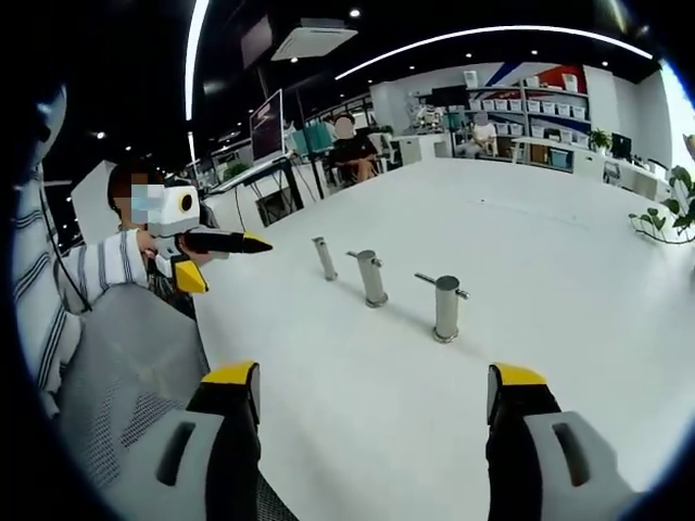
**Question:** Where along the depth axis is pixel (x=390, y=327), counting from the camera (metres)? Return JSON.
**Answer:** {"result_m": 0.231}

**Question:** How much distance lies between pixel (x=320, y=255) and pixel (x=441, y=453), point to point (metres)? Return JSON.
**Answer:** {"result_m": 0.265}

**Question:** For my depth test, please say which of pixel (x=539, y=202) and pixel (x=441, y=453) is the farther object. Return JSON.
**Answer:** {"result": "pixel (x=539, y=202)"}

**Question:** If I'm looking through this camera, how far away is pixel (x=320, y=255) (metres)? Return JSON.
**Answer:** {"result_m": 0.307}

